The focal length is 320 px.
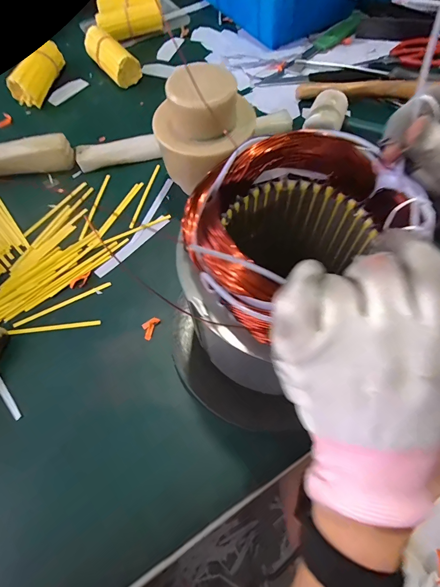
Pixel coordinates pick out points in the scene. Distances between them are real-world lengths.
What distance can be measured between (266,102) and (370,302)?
0.459 m

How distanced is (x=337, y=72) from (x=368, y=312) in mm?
514

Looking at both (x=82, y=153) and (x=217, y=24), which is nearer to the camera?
(x=82, y=153)

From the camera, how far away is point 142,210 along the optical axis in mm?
412

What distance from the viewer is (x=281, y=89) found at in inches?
19.44

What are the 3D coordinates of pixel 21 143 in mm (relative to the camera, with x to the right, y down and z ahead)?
(-252, -191, 407)

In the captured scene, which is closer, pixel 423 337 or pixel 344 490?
pixel 423 337

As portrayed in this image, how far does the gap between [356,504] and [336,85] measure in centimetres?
52.9

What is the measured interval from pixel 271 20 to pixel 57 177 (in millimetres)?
410

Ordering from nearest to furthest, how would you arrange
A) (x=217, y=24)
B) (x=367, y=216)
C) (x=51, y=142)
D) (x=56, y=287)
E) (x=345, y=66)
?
(x=367, y=216), (x=56, y=287), (x=51, y=142), (x=345, y=66), (x=217, y=24)

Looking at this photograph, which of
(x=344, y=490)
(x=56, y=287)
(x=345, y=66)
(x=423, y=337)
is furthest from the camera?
(x=345, y=66)

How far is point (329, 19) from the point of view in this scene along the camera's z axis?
536 millimetres

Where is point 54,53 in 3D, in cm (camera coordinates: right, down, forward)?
(-26.4, -38.2, 51.0)

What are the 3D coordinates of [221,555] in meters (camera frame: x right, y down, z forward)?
(0.003, 0.671, 0.821)

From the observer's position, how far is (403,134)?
0.569 feet

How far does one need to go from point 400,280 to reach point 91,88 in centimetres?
58.4

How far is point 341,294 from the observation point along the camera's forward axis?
0.142 metres

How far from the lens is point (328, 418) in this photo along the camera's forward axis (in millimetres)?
160

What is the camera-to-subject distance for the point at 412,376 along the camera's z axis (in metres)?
0.138

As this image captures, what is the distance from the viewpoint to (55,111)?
0.505 metres

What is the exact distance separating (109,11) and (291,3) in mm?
303

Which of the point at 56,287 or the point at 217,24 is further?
the point at 217,24

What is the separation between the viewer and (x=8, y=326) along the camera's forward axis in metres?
0.341
